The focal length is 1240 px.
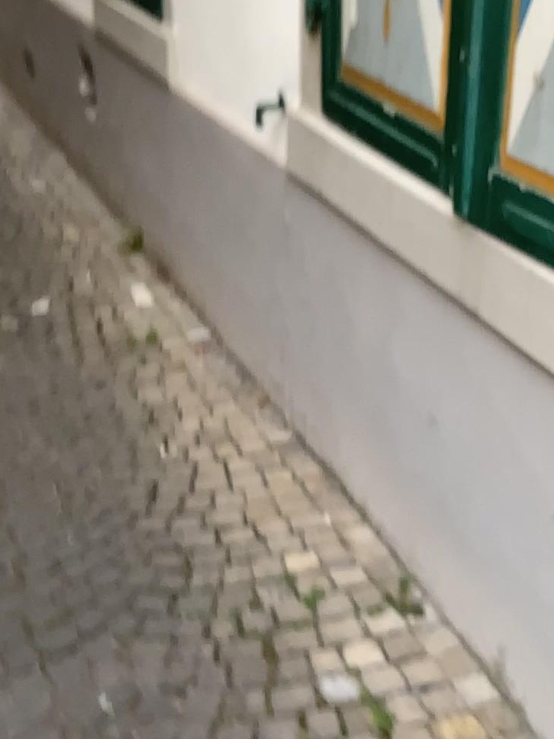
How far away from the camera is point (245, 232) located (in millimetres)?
3476

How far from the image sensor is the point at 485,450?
7.18ft

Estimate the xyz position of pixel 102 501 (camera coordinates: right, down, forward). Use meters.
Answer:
(-0.42, 0.32, 3.00)

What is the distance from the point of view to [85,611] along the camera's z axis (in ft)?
8.49

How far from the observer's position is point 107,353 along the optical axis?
12.8ft

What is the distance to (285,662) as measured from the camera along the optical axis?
7.82 ft

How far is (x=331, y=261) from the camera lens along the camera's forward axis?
2.85 metres

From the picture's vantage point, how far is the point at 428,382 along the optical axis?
239cm

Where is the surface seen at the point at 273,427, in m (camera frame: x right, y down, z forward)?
(-0.01, 0.16, 3.30)

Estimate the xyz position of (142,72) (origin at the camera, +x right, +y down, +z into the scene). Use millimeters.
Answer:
(-478, -1053, 4391)

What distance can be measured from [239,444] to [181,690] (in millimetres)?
985

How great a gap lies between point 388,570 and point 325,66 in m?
1.10

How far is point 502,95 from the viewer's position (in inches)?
77.1

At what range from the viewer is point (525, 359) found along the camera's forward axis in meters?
2.00
